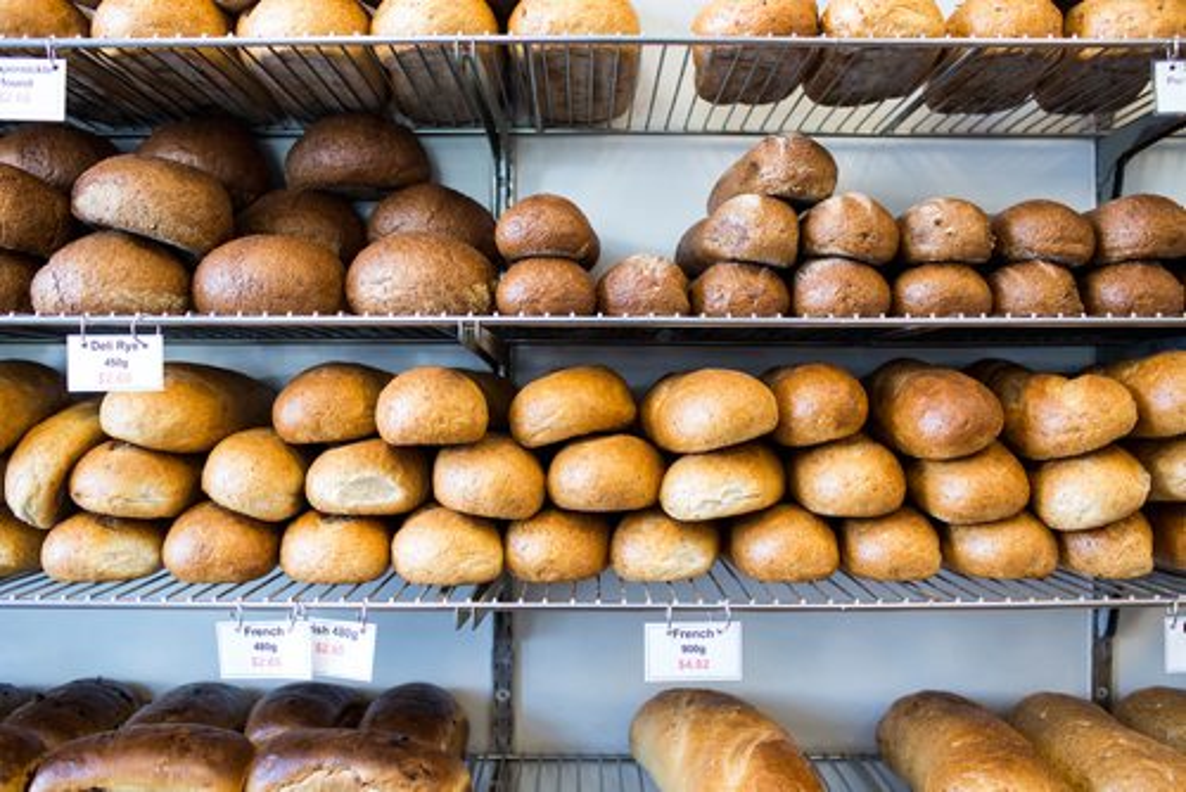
How long does the price tag seen at 115,363 measure from end to end in centimeters? around 8.4 cm
Distance from the golden brown bread loaf seen at 188,409 to the price tag seen at 115,363 in centimeters? 7.5 cm
Depth reading at the price tag seen at 115,363 in centimeters? 75.3 cm or so.
